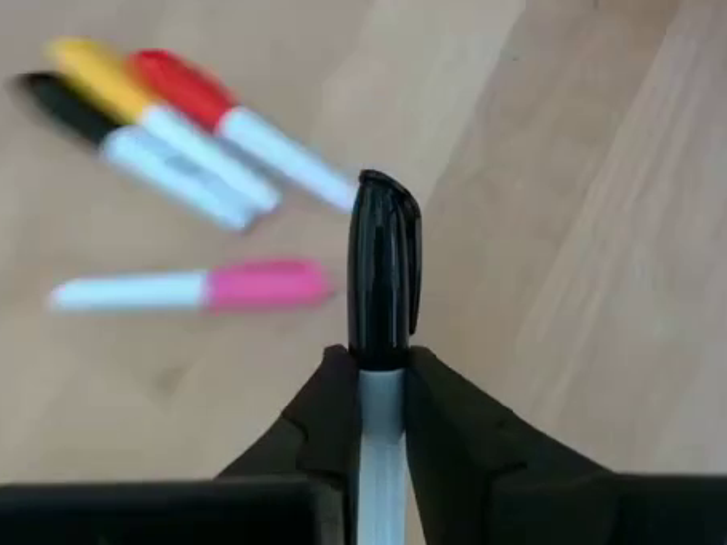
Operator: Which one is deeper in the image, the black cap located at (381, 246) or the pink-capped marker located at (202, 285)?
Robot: the pink-capped marker
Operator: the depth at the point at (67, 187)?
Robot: about 0.16 meters
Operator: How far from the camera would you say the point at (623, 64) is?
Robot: about 0.18 meters
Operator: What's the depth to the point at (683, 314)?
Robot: about 0.17 meters
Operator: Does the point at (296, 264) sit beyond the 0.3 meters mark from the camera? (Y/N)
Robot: N
